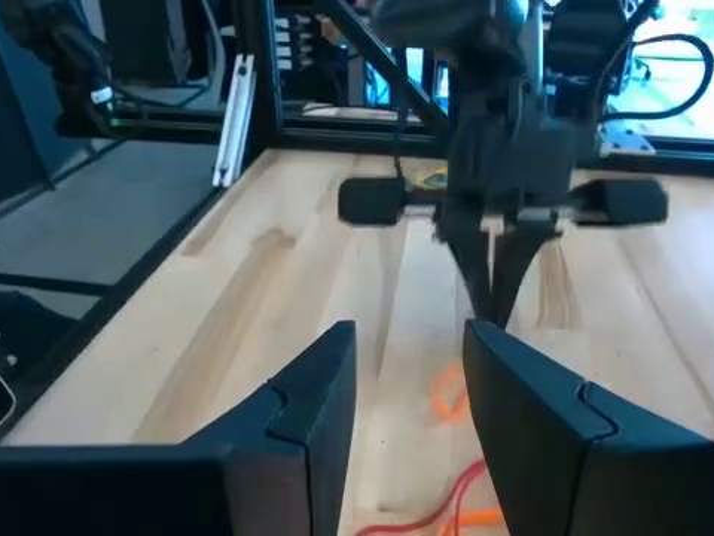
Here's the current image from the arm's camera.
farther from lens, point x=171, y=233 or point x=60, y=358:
point x=171, y=233
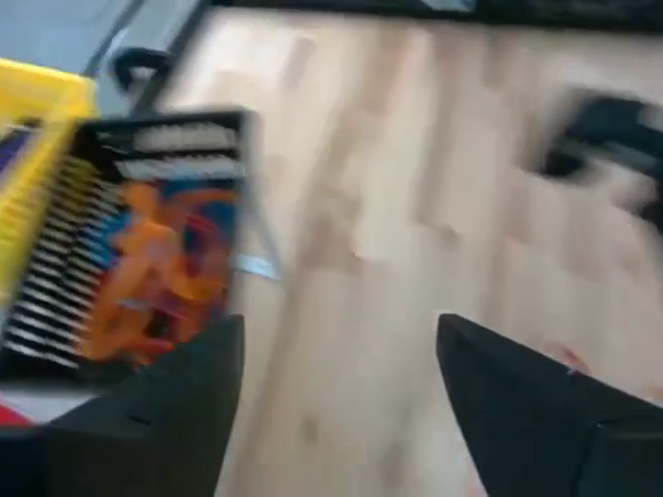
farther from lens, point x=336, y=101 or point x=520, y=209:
point x=336, y=101
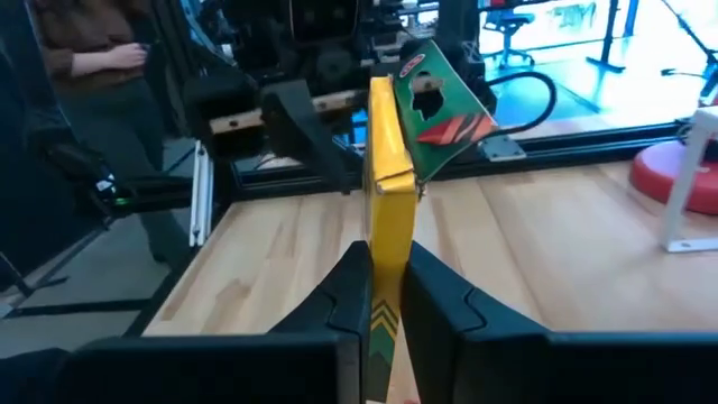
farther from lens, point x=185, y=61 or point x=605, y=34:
point x=605, y=34
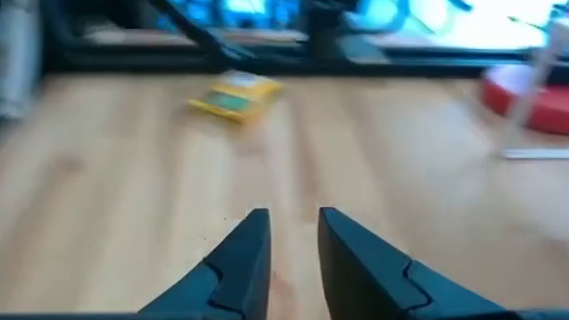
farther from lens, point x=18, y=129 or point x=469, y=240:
point x=18, y=129
